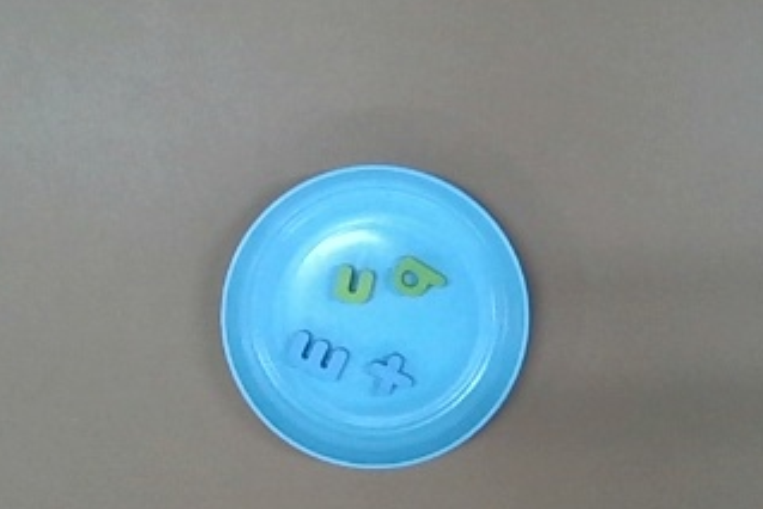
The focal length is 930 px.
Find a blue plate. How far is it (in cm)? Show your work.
Location: (348, 213)
Endpoints: (267, 208), (483, 424)
Span in pixels = √((483 - 267)² + (424 - 208)²) = 305 px
Physical span ≈ 20.1 cm
Distance from the camera = focal length × physical span / span in pixels = 930 × 20.1 / 305 = 61.3 cm
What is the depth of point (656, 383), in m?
0.637
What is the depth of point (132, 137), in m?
0.612
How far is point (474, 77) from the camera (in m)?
0.611
